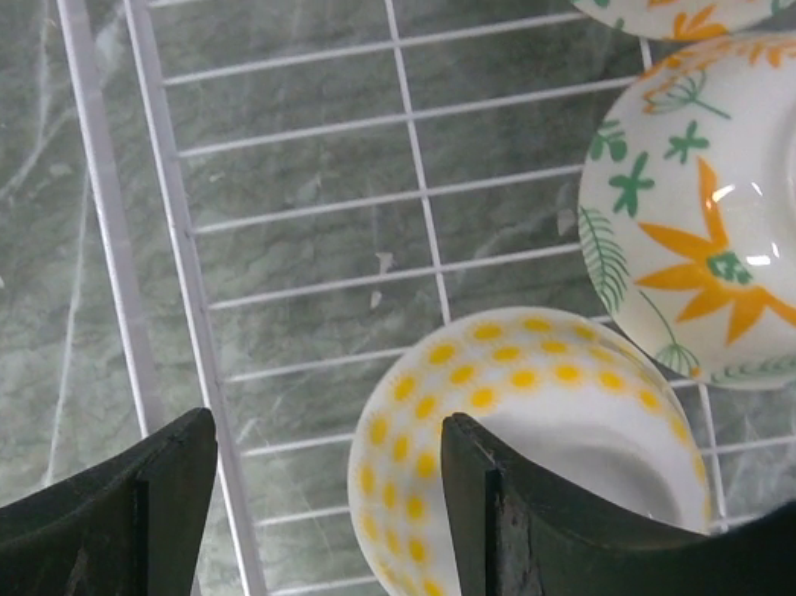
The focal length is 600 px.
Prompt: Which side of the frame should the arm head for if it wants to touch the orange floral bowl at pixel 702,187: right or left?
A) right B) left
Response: A

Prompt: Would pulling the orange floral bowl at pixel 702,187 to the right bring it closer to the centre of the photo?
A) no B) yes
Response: A

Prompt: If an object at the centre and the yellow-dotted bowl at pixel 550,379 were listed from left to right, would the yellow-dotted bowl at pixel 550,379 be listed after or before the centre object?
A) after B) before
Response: A

